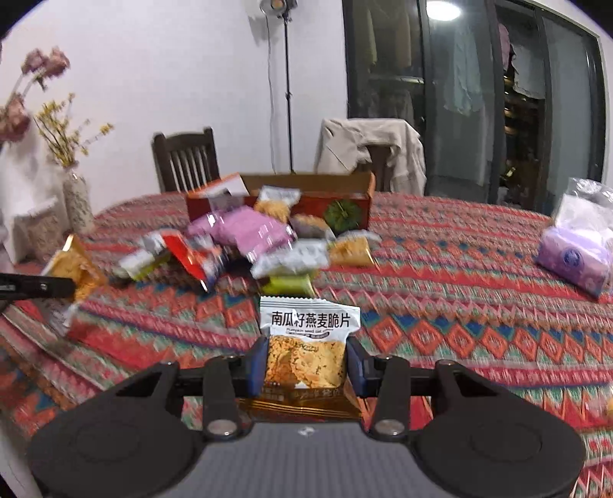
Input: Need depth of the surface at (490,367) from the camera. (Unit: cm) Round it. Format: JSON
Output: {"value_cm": 19}
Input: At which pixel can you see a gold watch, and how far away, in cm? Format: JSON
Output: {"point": null, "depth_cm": null}
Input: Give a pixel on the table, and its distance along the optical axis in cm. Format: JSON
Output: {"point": [460, 268], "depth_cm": 35}
